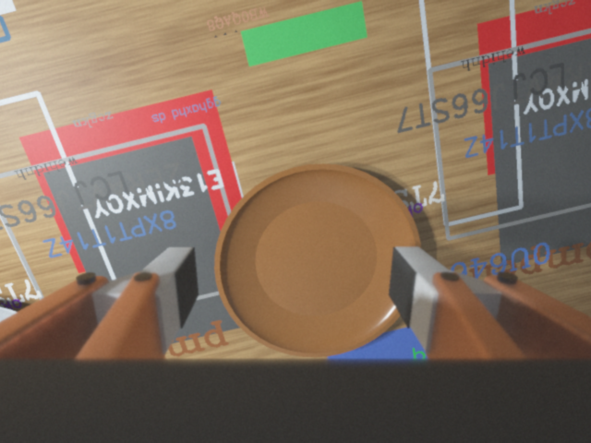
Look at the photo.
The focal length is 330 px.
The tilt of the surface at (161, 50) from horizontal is 0°.
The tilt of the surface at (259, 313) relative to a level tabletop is 24°.
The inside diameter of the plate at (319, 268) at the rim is 5.6 inches.
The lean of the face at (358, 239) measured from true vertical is 90°.
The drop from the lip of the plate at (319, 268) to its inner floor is 0.5 inches.
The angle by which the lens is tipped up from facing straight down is 16°.
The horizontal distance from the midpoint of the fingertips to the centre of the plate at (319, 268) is 2.2 inches.
